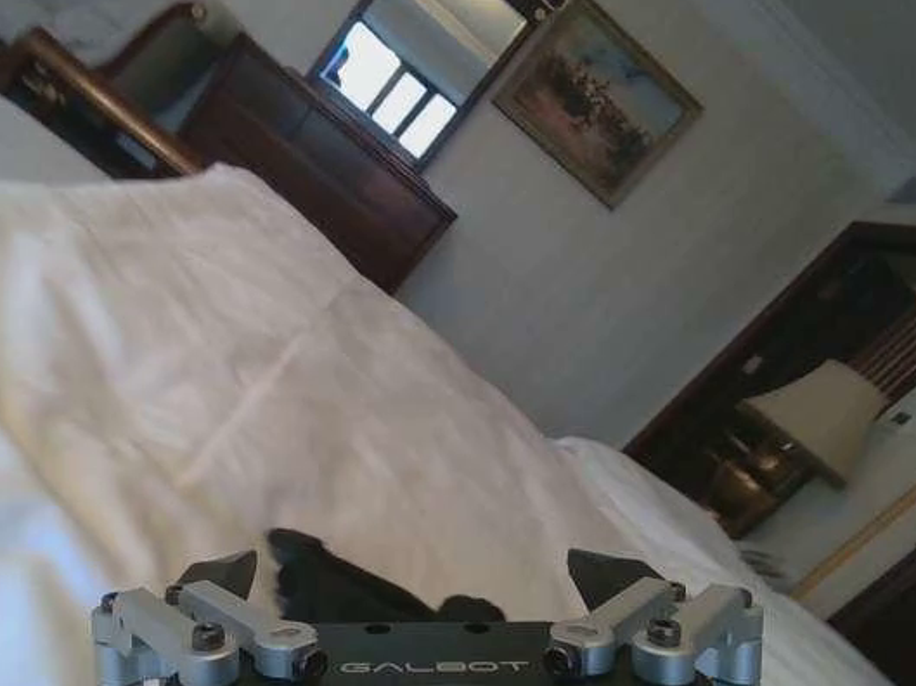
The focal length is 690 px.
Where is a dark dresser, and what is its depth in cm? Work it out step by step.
Location: (260, 120)
Edges: (208, 85), (427, 251)
Apparent size = √((427 − 208)² + (251 − 85)²) = 275 px
True size ≈ 112.8 cm
Distance from the camera = focal length × true size / apparent size = 690 × 112.8 / 275 = 283.0 cm
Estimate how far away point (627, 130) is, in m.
3.206
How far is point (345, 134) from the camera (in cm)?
281.7
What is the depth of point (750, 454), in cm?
246.7
